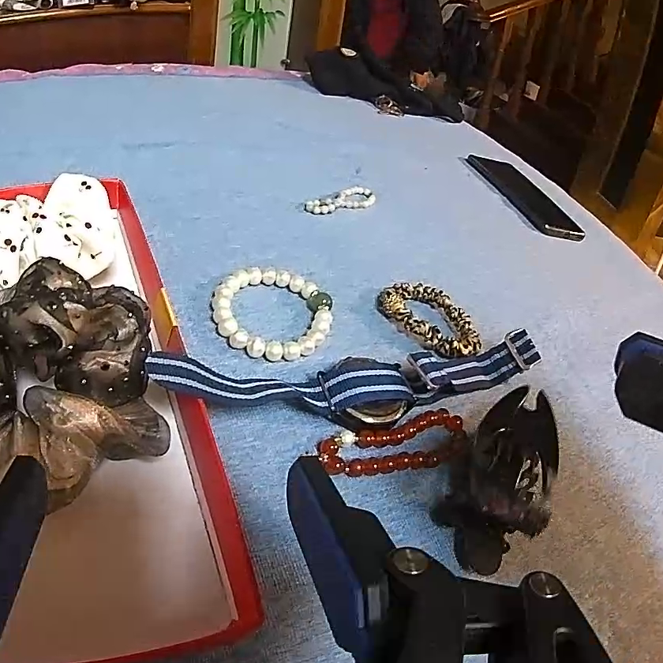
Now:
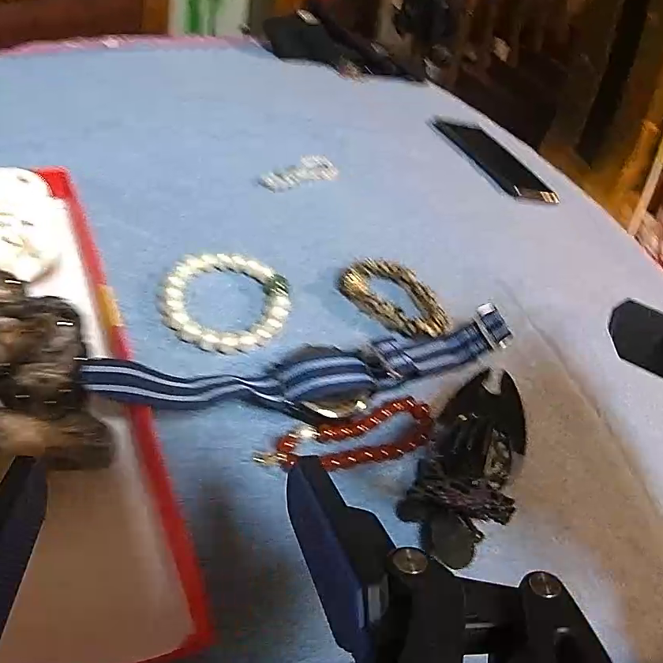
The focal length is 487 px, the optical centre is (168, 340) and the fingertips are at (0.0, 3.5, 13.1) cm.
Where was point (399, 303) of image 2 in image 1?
[435, 323]
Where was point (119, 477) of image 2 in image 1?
[168, 467]
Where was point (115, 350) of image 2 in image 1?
[173, 348]
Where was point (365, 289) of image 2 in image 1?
[403, 309]
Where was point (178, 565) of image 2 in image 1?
[223, 553]
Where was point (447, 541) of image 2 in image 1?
[478, 548]
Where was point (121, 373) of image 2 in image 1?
[182, 367]
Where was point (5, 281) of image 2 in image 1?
[70, 274]
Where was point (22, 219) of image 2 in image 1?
[84, 221]
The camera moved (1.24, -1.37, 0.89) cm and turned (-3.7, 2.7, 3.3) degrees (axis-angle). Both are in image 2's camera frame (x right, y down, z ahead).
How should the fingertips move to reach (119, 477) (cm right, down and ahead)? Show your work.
Match in image 1: (168, 467)
Lens distortion: small
With the camera's turn undone = (168, 467) rotated by (3.7, -2.7, -3.3) degrees = (152, 434)
Disparity in y = 434 - 477 = -43 px
Pixels from centre = 434 - 340 = 94 px
Depth = (focal length × move down - pixels from centre × move ahead) / disparity = (487 × (-1.37) - 94 × 0.89) / (-43) = (-667.19 - 83.66) / (-43) = -750.85 / (-43) = 17.5 cm
Right of the camera ≈ -1.8 cm
Down from the camera ≈ 5.1 cm
Offset = (right, down, depth) - fingertips = (-1.8, 5.1, 17.5) - (0.0, 3.5, 13.1) = (-1.8, 1.6, 4.4) cm
Between the fingers? no
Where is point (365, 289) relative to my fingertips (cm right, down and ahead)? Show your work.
Match in image 1: (403, 309)
Lens distortion: large, but it has little effect on this depth
With the camera's turn undone = (403, 309) rotated by (3.7, -2.7, -3.3) degrees = (374, 266)
Disparity in y = 266 - 289 = -23 px
Pixels from centre = 266 - 340 = -74 px
Depth = (focal length × move down - pixels from centre × move ahead) / disparity = (487 × (-1.37) - (-74) × 0.89) / (-23) = (-667.19 - (-65.86)) / (-23) = -601.33 / (-23) = 26.1 cm
Right of the camera ≈ 11.3 cm
Down from the camera ≈ -2.9 cm
Offset = (right, down, depth) - fingertips = (11.3, -2.9, 26.1) - (0.0, 3.5, 13.1) = (11.3, -6.4, 13.0) cm
Between the fingers? no
